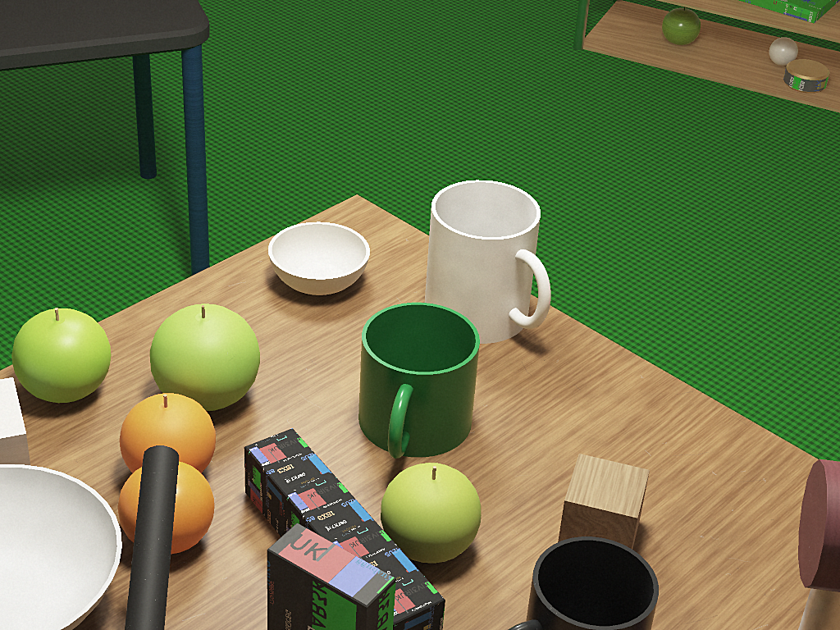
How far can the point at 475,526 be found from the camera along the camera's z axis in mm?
987

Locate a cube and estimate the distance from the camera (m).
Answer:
(604,500), 0.995 m

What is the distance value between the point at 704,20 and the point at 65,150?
1385mm

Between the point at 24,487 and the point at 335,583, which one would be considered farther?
the point at 24,487

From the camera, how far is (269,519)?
1.028 metres

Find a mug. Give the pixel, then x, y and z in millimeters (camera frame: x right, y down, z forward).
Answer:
(486, 263), at (52, -40, 1159)

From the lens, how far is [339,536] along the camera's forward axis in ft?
3.153

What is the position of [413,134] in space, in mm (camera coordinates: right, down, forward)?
(-13, -330, 2709)

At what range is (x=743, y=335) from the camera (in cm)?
227.2

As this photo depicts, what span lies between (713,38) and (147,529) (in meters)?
2.452

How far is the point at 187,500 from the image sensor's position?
0.971 meters

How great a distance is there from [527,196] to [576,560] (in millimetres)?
398

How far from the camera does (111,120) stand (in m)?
2.688

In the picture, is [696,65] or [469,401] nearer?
[469,401]

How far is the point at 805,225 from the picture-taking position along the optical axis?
99.67 inches

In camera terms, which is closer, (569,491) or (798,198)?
(569,491)

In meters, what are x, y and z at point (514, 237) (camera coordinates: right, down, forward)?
(0.073, -0.060, 1.151)

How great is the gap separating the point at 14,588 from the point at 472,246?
0.425 metres

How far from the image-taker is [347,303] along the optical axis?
124.0 centimetres
